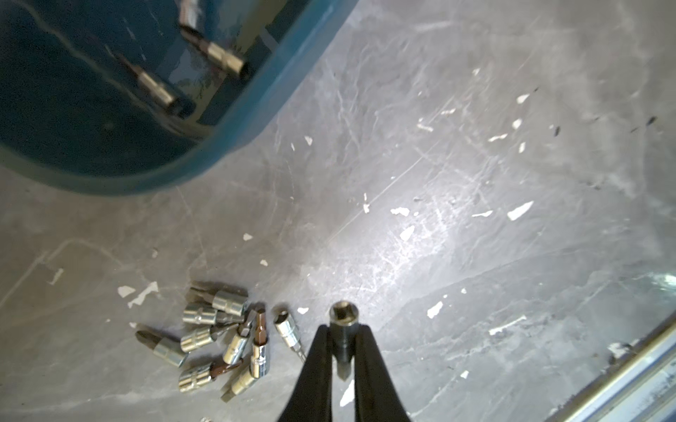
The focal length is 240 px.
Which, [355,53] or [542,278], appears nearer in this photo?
[355,53]

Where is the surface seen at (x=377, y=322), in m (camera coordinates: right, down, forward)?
(0.025, 0.073, 0.157)

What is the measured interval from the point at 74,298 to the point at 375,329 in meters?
0.189

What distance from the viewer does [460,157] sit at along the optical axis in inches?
5.54

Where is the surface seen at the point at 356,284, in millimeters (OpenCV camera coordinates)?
(11, 48, 151)

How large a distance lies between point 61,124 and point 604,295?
0.302m

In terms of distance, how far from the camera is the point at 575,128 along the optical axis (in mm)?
140

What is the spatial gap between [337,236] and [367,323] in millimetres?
59

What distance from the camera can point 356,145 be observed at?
137mm

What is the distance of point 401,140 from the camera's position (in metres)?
0.137

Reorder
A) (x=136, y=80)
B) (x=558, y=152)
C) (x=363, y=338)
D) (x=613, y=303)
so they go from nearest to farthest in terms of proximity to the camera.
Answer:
(x=363, y=338), (x=136, y=80), (x=558, y=152), (x=613, y=303)

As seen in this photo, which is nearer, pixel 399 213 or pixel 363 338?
pixel 363 338

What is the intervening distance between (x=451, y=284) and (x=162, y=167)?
0.163 meters

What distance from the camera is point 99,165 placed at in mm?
73

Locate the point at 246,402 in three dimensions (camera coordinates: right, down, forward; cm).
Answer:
(-6.5, 13.0, 16.5)

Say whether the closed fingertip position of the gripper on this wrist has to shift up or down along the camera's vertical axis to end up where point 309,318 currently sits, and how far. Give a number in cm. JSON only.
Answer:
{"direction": "down", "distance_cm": 1.9}

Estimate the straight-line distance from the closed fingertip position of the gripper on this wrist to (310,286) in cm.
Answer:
5.8

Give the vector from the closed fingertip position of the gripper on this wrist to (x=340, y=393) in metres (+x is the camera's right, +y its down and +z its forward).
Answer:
(0.000, 0.074, 0.070)

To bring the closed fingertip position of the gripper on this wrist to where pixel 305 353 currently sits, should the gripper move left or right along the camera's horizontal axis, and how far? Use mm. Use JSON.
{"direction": "left", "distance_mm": 23}

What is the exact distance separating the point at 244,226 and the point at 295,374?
10.3 centimetres

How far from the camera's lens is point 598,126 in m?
0.141

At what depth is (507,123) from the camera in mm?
138

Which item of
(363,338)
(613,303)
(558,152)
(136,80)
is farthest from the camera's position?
(613,303)

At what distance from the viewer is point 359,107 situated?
0.436 feet

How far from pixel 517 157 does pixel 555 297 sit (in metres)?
0.096

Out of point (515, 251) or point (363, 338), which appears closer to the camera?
point (363, 338)

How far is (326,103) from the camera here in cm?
13.1
